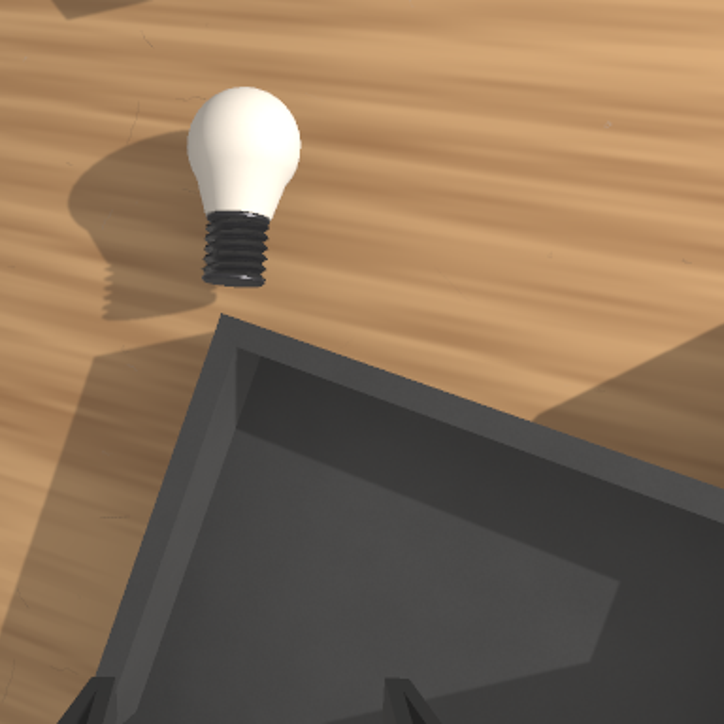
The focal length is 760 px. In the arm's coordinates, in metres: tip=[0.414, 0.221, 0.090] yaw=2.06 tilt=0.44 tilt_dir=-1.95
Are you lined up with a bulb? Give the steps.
Bulb: at (240, 178)
Where the gripper would land: (332, 593)
Error right in the image ≈ -0.018 m
Error up in the image ≈ 0.104 m
Image right, in the arm's axes = (cos(yaw), sin(yaw)) = (cos(2.06), sin(2.06)) = (-0.470, 0.883)
Image up, in the arm's axes = (-sin(yaw), cos(yaw)) = (-0.883, -0.470)
Move = error right × image right + error up × image up = -0.018 × (-0.470, 0.883) + 0.104 × (-0.883, -0.470) = (-0.083, -0.065) m
Target = tip + move = (0.414, 0.221) + (-0.083, -0.065) = (0.331, 0.156) m
Distance to move = √((-0.083)² + (-0.065)²) = 0.105 m
Lined up (within 0.02 m)? 0.105 ≥ 0.02, so no
